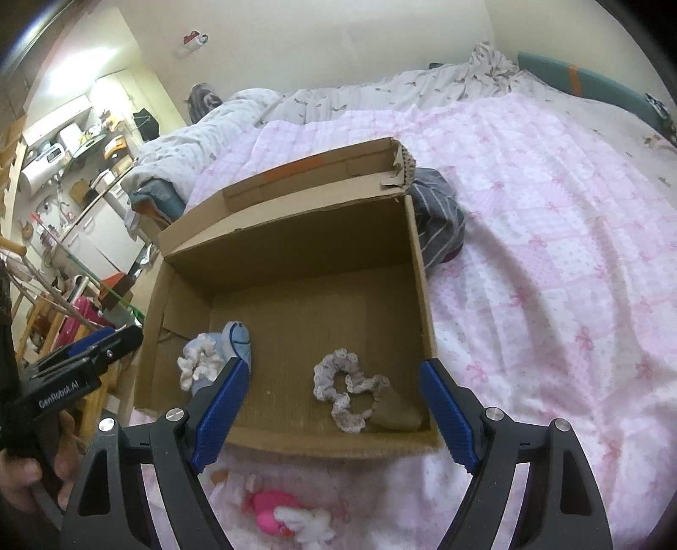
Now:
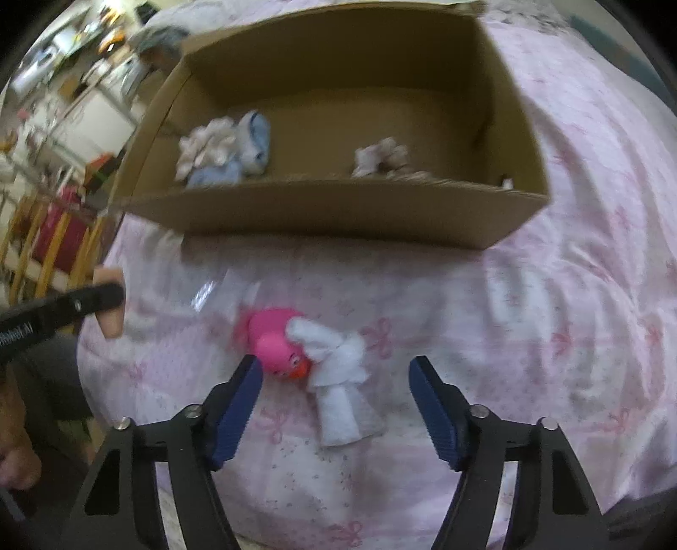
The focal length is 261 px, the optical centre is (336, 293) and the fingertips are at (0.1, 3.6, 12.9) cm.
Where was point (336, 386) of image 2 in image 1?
[312, 542]
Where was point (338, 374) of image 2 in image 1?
[311, 536]
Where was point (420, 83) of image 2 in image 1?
[371, 265]
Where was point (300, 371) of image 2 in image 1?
[287, 533]
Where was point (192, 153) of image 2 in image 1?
[190, 371]
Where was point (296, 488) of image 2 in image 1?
out of view
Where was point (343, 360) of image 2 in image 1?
[314, 528]
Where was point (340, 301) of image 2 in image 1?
[313, 487]
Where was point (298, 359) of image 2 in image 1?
[284, 528]
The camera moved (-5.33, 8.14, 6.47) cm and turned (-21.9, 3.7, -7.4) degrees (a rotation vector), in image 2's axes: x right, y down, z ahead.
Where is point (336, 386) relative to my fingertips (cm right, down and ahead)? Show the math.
Same point in image 1: (312, 542)
Lens distortion: too large to triangulate
Estimated depth ~ 13.6 cm
Right of the camera ~ 0.0 cm
Down from the camera ~ 5.1 cm
Offset = (right, down, depth) - fingertips = (0.0, 5.1, 13.6) - (0.1, 3.6, 12.9) = (-0.1, 1.5, 0.7) cm
Between the fingers? maybe
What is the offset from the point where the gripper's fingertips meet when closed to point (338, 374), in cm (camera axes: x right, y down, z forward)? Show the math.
Same point in image 1: (311, 536)
Lens distortion: too large to triangulate
Estimated depth ~ 13.5 cm
Right of the camera = (x - centre x) * depth / focal length = (338 - 336) * 13.5 / 261 = 0.1 cm
Down from the camera = (y - centre y) * depth / focal length = (374 - 293) * 13.5 / 261 = 4.2 cm
Offset = (right, down, depth) - fingertips = (0.1, 4.2, 13.5) - (0.1, 3.6, 12.9) = (0.0, 0.6, 0.6) cm
Between the fingers? yes
